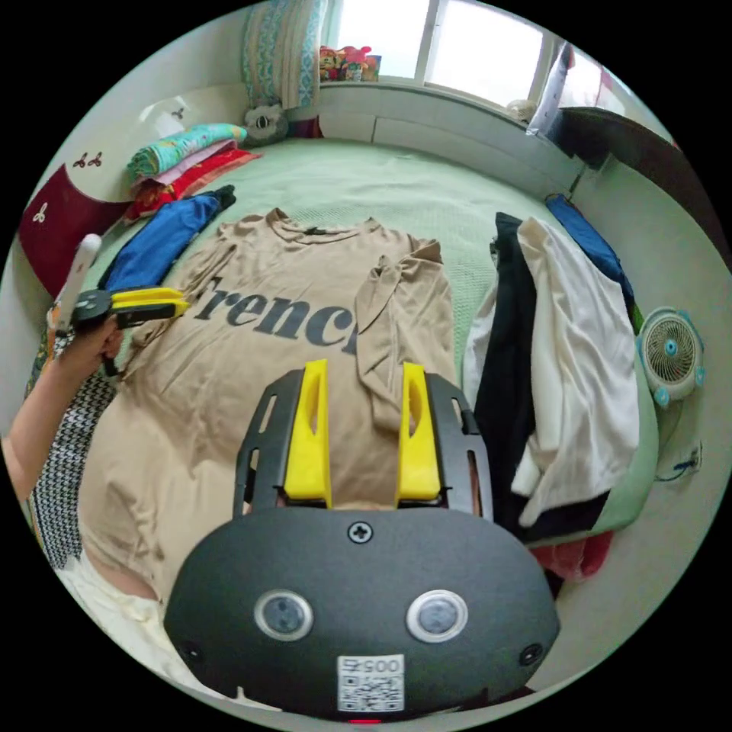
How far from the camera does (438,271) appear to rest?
26.7cm

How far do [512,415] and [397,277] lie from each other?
218 mm

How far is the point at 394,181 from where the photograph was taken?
478mm

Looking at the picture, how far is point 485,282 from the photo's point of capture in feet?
0.963

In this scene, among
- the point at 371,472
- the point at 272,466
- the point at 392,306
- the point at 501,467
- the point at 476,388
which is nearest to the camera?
the point at 272,466

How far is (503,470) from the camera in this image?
14.0 cm

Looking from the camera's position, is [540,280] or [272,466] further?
[540,280]

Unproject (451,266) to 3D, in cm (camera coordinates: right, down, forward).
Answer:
(13.0, -16.5, 30.2)

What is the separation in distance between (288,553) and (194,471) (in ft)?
0.759

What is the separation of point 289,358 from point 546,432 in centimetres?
24.3

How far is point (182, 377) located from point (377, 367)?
0.760ft

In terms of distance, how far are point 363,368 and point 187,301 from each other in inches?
11.59

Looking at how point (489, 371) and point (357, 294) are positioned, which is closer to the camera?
point (489, 371)

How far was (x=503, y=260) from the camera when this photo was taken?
0.207 metres

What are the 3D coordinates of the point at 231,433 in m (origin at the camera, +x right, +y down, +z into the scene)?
(-0.140, 0.063, 0.187)

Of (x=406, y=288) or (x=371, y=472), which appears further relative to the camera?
(x=406, y=288)

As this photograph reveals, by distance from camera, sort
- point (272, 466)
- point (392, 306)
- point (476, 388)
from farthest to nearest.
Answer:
point (392, 306) > point (476, 388) > point (272, 466)

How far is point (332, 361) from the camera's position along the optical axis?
0.714ft

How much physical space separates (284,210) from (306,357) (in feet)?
1.213

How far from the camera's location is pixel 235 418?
0.191 m

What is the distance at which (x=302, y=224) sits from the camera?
1.102ft

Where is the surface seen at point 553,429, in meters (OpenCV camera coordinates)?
(0.137, 0.043, 0.120)

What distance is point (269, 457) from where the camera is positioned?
2.61 inches
